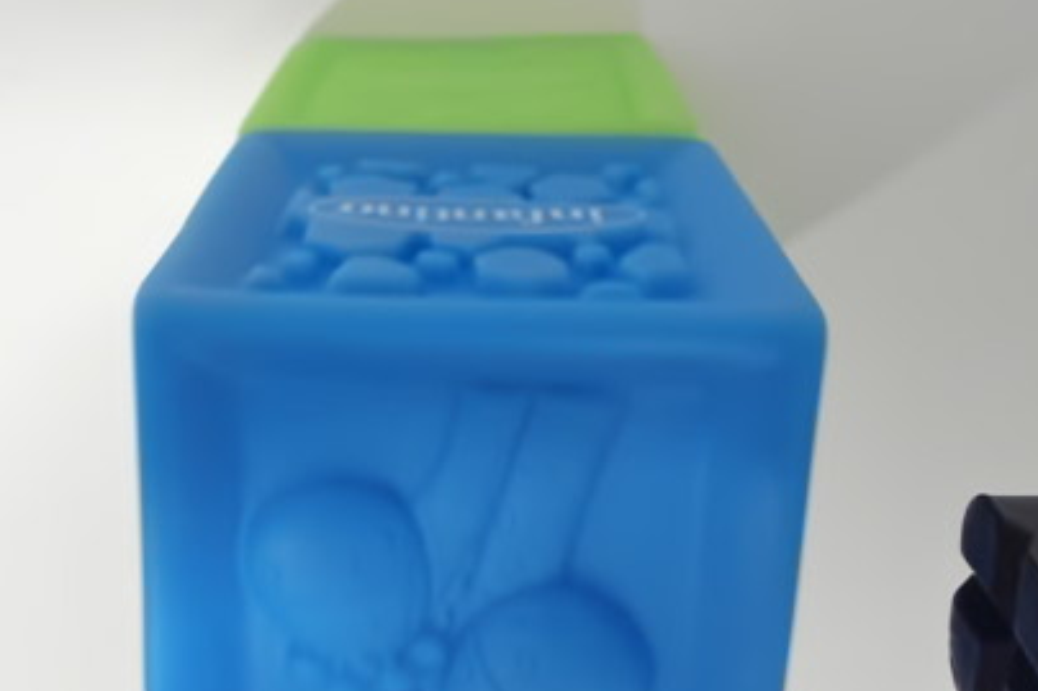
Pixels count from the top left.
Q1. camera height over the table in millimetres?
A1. 198

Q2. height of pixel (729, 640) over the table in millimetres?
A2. 106

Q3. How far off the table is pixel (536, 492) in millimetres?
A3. 105

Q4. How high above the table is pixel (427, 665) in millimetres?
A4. 106

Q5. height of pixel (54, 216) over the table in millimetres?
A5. 0

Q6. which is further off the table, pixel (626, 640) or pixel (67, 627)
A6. pixel (626, 640)

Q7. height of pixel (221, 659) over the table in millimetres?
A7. 108

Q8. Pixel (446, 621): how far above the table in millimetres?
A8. 106

